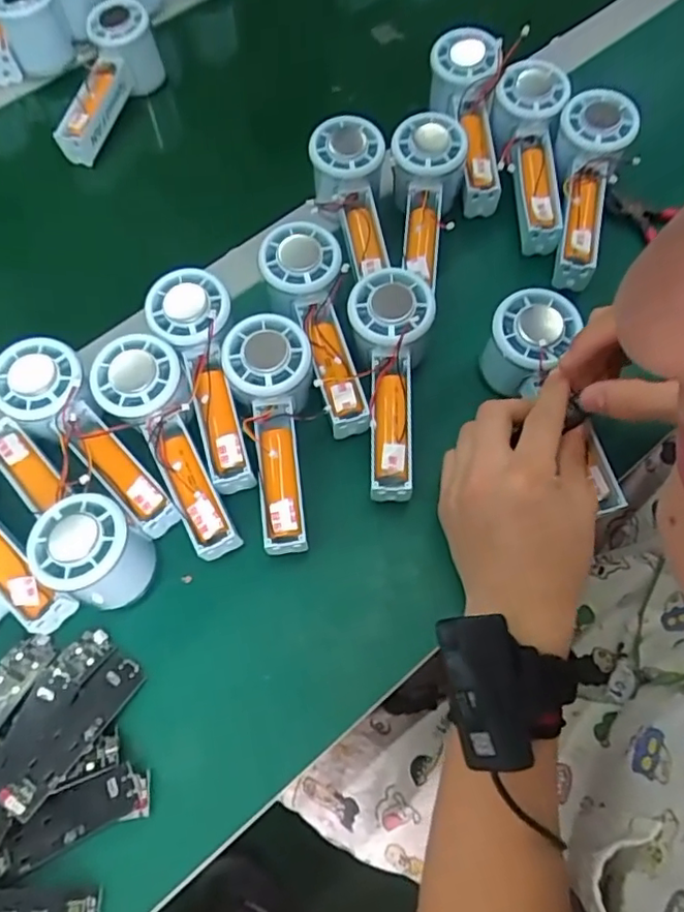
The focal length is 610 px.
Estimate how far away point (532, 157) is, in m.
0.469
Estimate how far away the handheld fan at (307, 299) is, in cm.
43.3
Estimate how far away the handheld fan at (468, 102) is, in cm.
50.3
